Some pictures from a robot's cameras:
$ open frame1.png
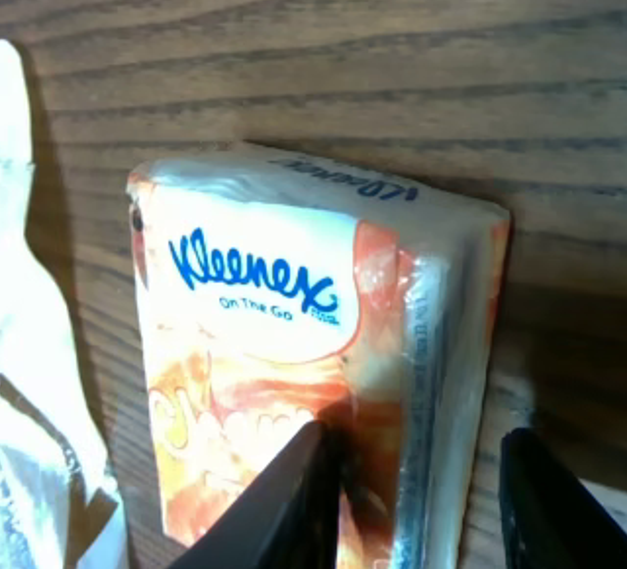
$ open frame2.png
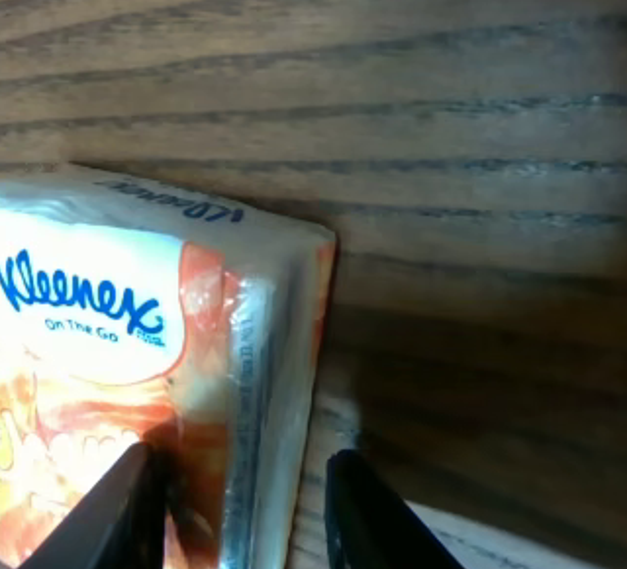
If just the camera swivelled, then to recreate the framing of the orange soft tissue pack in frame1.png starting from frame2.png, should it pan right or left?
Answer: Left.
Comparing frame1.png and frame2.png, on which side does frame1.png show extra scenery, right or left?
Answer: Left.
